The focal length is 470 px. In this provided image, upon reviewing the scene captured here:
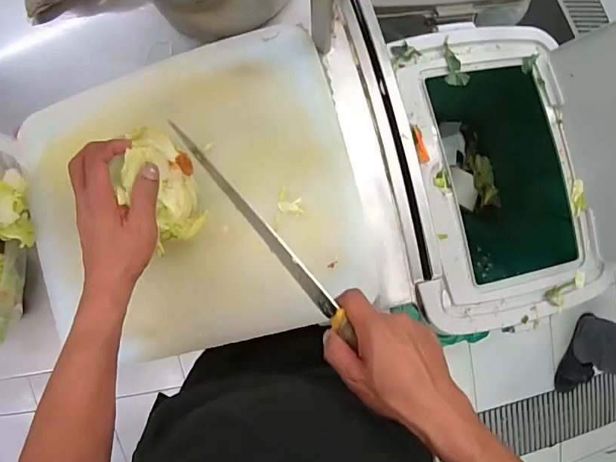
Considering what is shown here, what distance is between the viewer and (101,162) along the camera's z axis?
0.400 meters

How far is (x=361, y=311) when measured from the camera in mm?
387

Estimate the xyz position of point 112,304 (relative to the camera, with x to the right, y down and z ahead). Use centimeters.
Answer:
(-17.5, 6.3, 38.9)

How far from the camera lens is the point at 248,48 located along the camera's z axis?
51.1cm

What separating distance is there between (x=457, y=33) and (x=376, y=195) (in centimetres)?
38.1

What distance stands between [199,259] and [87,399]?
8.16 inches

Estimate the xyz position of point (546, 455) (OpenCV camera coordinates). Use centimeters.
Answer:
(86.5, 73.8, 134.6)

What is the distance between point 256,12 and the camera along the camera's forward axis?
1.716 ft

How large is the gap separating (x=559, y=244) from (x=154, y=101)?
0.751 meters

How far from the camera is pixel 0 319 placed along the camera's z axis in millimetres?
470

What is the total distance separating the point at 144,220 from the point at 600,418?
1.704 metres

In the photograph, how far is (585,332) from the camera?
48.58 inches

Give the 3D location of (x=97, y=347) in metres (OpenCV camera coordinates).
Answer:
(-0.185, 0.101, 0.373)

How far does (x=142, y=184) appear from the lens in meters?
0.397

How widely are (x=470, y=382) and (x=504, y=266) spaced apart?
0.658 m

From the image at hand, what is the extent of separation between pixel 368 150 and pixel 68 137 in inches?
14.21

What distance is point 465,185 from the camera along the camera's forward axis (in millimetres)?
1106

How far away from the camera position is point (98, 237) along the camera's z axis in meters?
0.398
